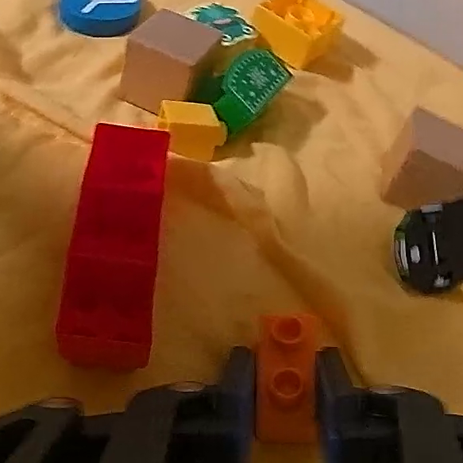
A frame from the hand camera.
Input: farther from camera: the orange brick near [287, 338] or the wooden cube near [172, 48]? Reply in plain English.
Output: The wooden cube.
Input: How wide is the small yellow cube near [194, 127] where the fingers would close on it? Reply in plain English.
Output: It measures about 1.0 inches.
